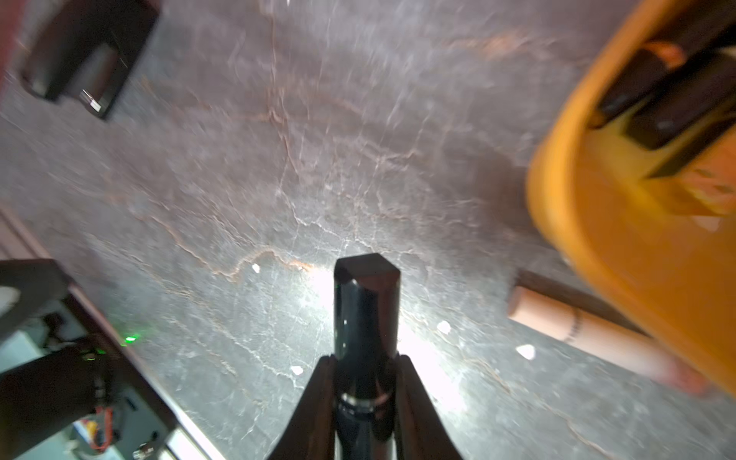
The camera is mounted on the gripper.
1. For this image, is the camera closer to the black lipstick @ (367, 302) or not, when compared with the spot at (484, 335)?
yep
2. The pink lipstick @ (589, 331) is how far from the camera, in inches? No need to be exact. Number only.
5
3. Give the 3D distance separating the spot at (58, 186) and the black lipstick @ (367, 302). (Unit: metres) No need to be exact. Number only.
0.36
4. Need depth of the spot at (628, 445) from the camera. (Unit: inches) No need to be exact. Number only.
6
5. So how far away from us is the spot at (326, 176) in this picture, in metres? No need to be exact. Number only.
0.18
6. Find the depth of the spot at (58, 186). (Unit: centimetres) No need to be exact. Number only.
26
